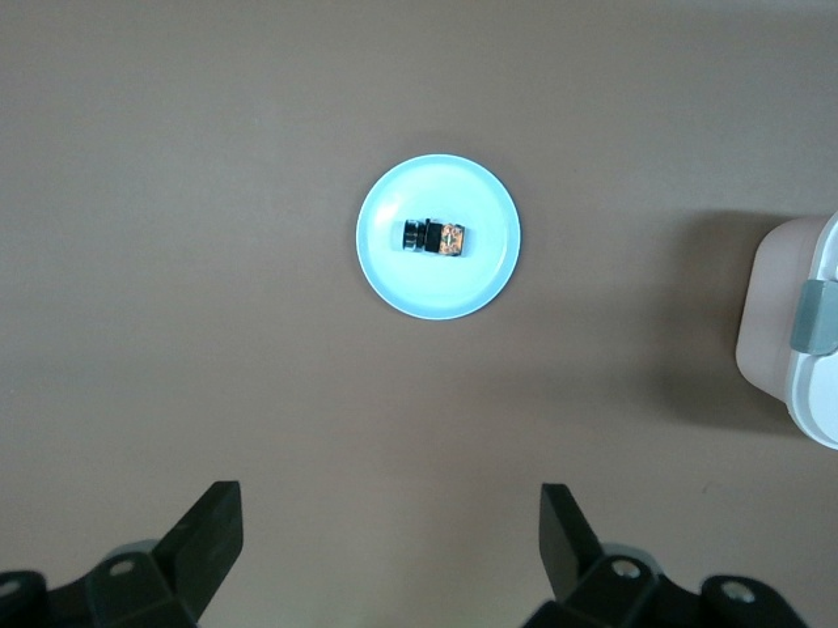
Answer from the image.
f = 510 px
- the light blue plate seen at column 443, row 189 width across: 18.6cm.
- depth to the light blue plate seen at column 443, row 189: 57.3cm.
